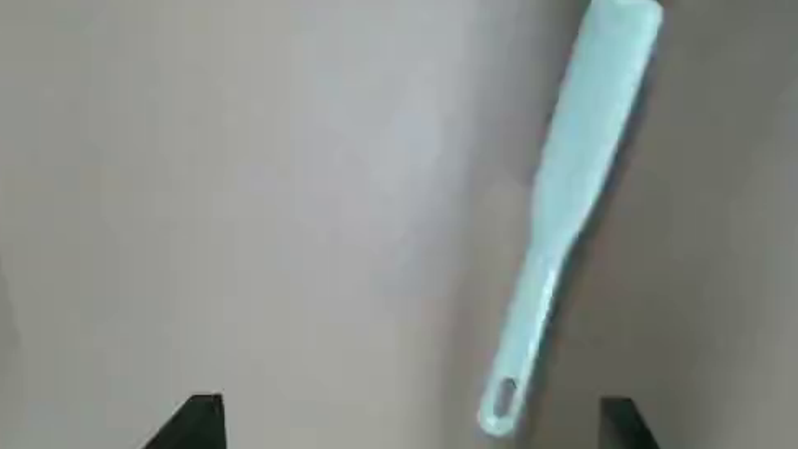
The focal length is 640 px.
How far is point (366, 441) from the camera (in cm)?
54.1
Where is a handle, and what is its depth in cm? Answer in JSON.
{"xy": [500, 412], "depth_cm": 40.1}
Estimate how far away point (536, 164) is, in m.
0.423
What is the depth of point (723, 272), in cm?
42.8
